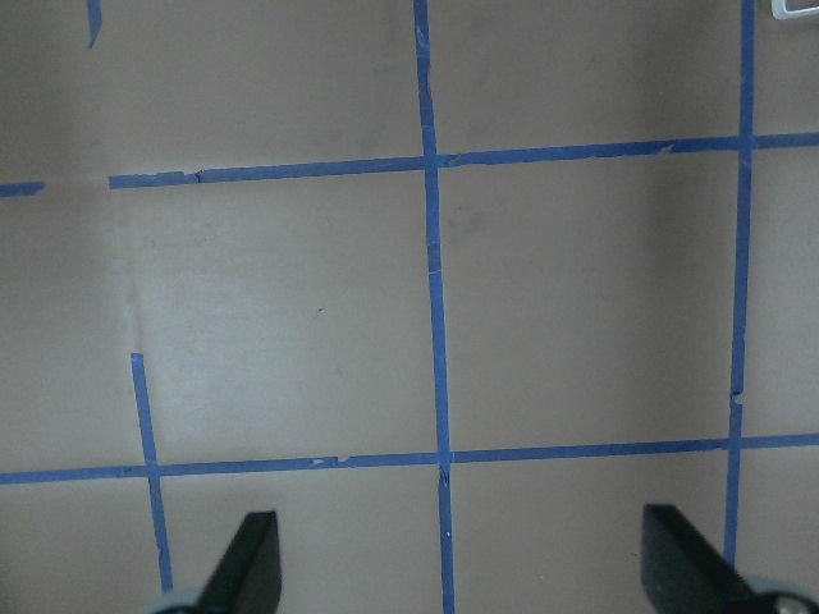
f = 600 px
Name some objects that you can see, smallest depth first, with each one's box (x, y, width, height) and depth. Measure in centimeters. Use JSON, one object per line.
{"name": "blue tape", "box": [755, 133, 64, 17], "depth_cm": 44.7}
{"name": "blue tape", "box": [438, 137, 303, 31], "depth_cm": 44.8}
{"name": "blue tape", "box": [413, 0, 43, 614], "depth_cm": 45.3}
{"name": "blue tape", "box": [109, 157, 315, 32], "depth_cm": 45.6}
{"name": "blue tape", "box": [723, 0, 33, 564], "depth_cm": 46.3}
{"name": "blue tape", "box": [0, 182, 46, 15], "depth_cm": 46.6}
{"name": "blue tape", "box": [741, 434, 78, 15], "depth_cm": 48.8}
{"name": "blue tape", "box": [131, 353, 42, 239], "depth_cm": 49.1}
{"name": "blue tape", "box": [0, 466, 147, 19], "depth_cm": 50.5}

